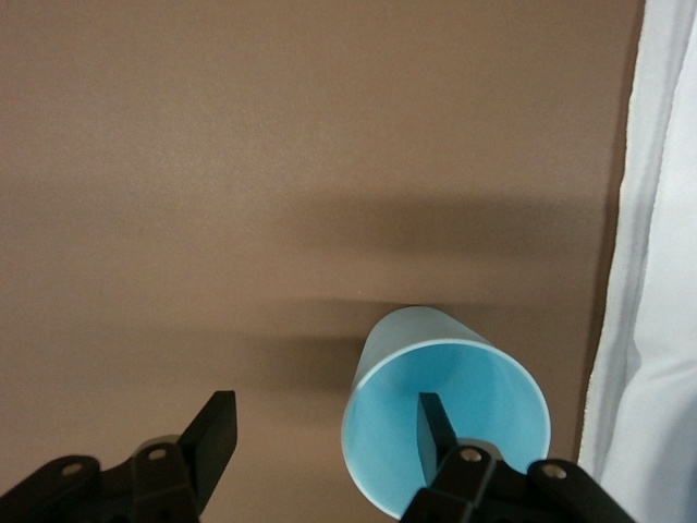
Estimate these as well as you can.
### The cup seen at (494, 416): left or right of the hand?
right

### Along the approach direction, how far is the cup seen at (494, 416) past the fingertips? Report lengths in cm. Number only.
2.3

